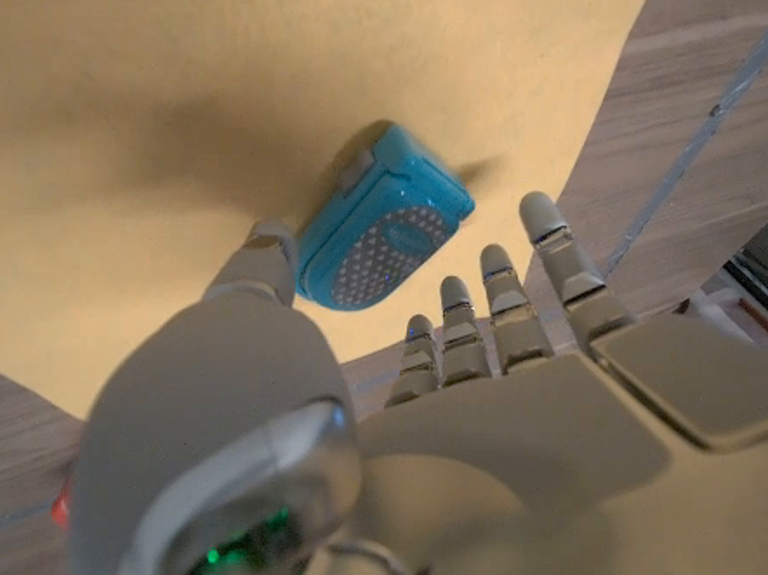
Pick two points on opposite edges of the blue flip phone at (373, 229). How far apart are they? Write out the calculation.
Actual size ≈ 8.0 cm
Edges: (311, 300), (436, 160)
Apparent size = sqrt((436 - 311)^2 + (300 - 160)^2) = 188 px
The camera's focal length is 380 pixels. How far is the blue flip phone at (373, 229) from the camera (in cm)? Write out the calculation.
Depth = focal length * actual size / apparent size = 380 * 8.0 / 188 = 16.2 cm
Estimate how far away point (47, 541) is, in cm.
33.7
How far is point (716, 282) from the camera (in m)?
0.669
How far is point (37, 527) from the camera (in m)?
0.312
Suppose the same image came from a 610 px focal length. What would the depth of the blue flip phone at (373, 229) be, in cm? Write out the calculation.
Depth = focal length * actual size / apparent size = 610 * 8.0 / 188 = 26.0 cm
